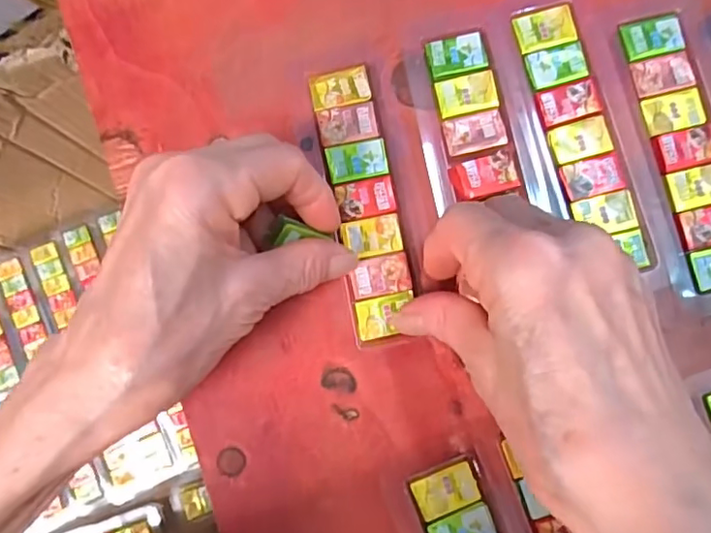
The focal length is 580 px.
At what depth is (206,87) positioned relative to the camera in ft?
0.854

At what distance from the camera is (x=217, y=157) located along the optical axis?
0.612 ft

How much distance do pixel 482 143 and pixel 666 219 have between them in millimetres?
83

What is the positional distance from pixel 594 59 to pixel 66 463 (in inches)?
10.15

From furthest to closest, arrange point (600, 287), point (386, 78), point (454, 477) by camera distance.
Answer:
point (386, 78), point (454, 477), point (600, 287)

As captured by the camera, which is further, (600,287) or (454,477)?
(454,477)

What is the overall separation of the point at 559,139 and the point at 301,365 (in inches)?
5.79

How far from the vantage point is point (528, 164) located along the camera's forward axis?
0.807 ft

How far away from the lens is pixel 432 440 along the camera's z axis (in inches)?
9.56

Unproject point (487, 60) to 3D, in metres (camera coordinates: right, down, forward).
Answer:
(0.057, -0.089, 0.251)

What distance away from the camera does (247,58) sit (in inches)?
10.32

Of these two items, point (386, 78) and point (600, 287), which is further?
point (386, 78)

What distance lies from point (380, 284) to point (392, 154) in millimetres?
59

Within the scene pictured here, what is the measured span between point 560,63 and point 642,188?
64mm

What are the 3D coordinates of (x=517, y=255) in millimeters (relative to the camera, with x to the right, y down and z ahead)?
(47, -3, 168)

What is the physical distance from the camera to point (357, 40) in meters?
0.264

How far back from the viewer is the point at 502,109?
250 millimetres

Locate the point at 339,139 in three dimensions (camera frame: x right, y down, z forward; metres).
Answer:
(-0.007, -0.055, 0.249)

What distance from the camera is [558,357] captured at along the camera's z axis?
16.3cm

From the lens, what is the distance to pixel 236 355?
249mm

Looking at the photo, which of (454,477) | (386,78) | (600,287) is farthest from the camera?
(386,78)

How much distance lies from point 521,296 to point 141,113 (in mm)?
187

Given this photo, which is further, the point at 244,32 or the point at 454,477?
the point at 244,32
